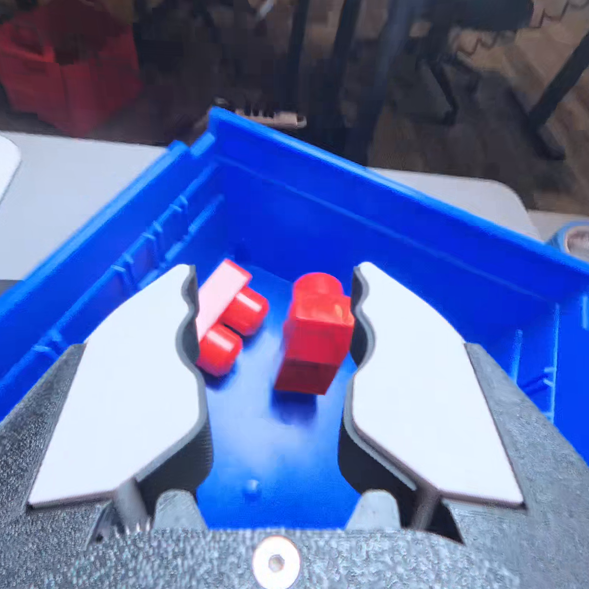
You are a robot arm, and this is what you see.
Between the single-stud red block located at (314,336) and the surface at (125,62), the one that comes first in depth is the single-stud red block located at (314,336).
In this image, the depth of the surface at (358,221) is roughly 22 cm.
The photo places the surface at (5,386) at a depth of 14 cm.
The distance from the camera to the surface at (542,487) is 6 cm.
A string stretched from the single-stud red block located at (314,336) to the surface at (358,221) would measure 7 cm.
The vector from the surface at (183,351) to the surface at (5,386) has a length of 10 cm.
